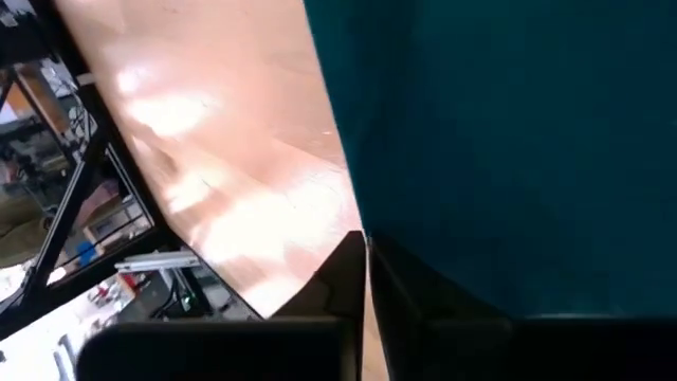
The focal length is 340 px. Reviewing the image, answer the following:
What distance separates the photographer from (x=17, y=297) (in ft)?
1.71

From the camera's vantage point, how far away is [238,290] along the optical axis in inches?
19.90

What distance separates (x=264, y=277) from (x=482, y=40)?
1.091 ft

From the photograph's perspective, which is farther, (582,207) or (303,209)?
(303,209)

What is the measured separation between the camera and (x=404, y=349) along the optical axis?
71 mm

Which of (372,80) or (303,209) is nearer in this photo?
(372,80)

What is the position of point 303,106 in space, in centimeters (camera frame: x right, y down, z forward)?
(-1.7, -4.1, 17.3)

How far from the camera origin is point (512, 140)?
0.10 m

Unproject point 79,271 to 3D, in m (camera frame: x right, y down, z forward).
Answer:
(-0.431, 0.138, 0.572)

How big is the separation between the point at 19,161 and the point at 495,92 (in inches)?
85.99

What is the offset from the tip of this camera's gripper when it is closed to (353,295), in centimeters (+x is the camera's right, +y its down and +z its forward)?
(-0.7, 0.2, -4.4)

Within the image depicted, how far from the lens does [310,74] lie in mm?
157

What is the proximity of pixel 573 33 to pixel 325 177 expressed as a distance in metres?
0.13

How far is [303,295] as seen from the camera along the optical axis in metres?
0.07

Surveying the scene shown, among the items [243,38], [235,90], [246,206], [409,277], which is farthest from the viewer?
[246,206]

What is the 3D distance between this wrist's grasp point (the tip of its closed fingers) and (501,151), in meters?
0.05

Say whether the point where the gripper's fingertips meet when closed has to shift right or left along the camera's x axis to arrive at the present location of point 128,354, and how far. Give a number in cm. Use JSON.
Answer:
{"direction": "left", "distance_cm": 3.2}

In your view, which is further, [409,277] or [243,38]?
[243,38]

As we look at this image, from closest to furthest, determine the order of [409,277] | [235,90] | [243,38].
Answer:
[409,277], [243,38], [235,90]

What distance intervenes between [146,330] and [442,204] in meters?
0.10

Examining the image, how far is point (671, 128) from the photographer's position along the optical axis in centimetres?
7.9

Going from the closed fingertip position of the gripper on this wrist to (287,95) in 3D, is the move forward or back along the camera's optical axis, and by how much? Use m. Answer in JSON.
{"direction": "forward", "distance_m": 0.068}

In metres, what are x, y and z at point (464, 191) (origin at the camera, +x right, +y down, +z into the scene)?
(0.041, 0.001, 0.110)

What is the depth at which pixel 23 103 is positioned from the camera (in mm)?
1566

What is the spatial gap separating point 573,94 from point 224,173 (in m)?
0.26

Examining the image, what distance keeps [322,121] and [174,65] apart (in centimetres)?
16.1

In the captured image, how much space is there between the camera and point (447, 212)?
0.378ft
